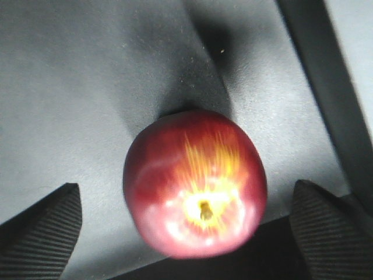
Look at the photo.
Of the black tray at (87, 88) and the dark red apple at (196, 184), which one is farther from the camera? the black tray
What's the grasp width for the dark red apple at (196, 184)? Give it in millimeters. 65 mm
